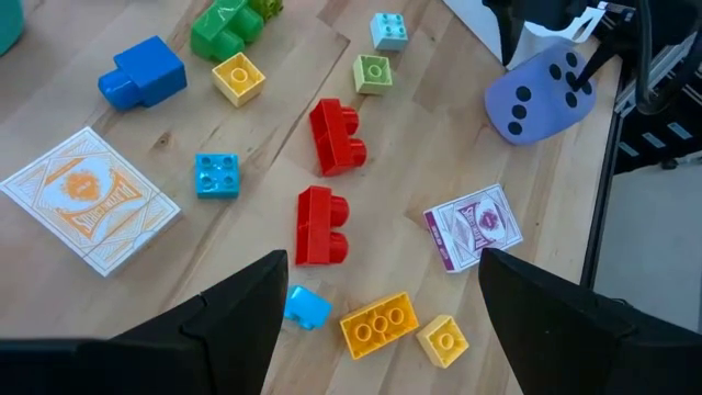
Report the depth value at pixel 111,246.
About 24.3 cm from the camera.
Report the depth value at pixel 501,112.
About 39.8 cm from the camera.
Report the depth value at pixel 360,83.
About 34.9 cm from the camera.
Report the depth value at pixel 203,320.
About 6.4 cm from the camera.
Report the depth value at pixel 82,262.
About 25.1 cm from the camera.
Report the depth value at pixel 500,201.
About 37.2 cm from the camera.
